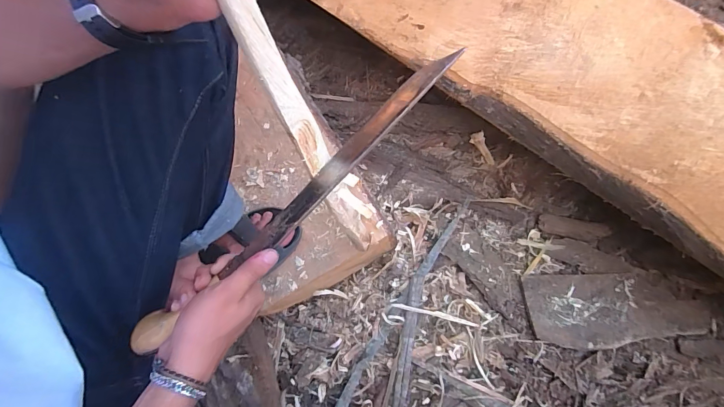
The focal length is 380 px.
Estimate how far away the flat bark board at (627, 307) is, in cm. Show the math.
Opposite edges: (527, 312), (708, 307)
True size: about 36.1 cm
Apparent size = sqrt((708 - 527)^2 + (312 - 307)^2) = 181 px
Distance = focal length * true size / apparent size = 380 * 36.1 / 181 = 75.8 cm
